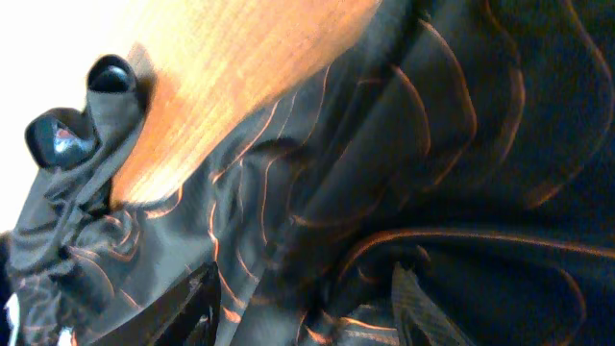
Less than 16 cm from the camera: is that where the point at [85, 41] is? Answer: No
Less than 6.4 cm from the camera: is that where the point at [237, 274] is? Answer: No
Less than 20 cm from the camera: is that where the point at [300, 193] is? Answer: Yes
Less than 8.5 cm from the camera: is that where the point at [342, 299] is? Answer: No
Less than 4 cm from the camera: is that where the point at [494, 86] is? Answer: No
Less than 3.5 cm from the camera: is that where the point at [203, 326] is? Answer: No
